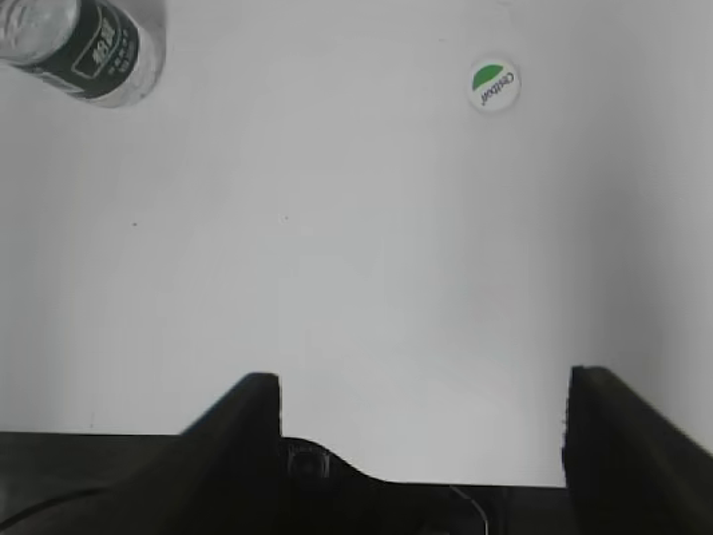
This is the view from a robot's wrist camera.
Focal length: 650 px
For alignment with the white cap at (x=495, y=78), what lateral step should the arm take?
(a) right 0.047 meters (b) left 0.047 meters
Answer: a
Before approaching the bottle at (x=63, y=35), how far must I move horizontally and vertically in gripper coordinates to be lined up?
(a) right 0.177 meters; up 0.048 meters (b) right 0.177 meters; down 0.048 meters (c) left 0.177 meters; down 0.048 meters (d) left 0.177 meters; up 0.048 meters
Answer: d
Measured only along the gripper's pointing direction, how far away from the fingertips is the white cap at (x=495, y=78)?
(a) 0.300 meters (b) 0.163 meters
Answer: a
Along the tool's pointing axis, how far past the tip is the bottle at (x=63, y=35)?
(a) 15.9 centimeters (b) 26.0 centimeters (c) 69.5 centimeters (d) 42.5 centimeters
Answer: b
